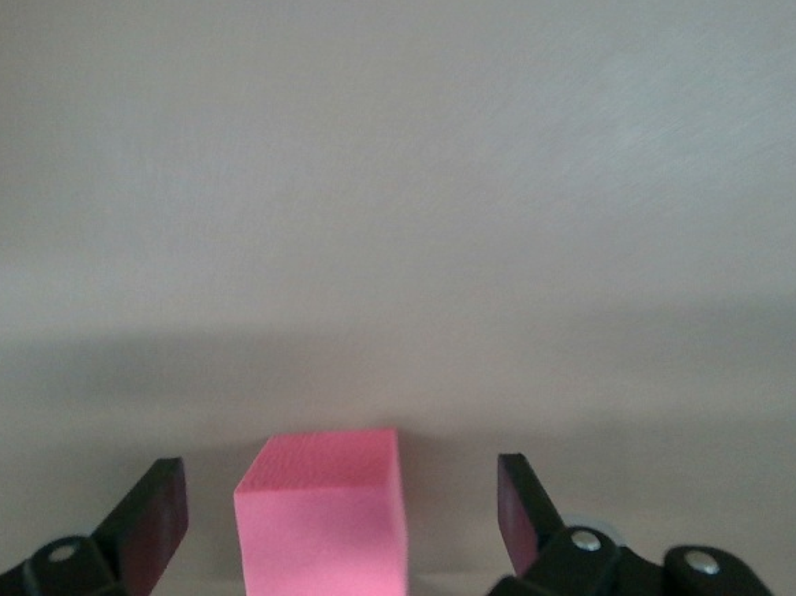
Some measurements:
Relative to the gripper, how far over to the left or right is the pink block at (319,496)? No need to be exact. -> Left by 0.01 metres.
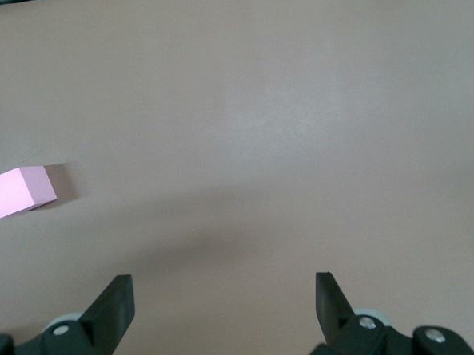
Relative to the gripper, how far over to the left or right is the pink block at (21,189)? No need to be exact. -> Left by 0.33 metres.
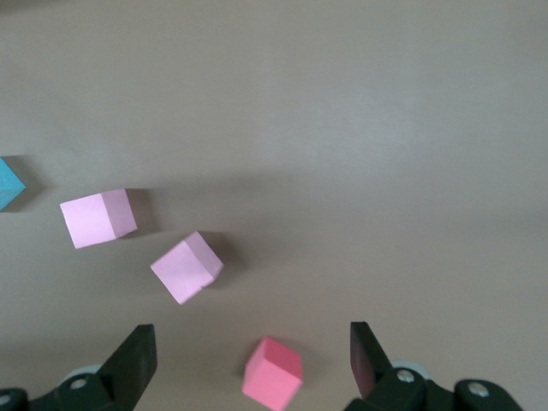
Relative to the gripper, how far over to the left or right is the pink block at (272,378)? No need to be exact. -> Right by 0.01 metres.
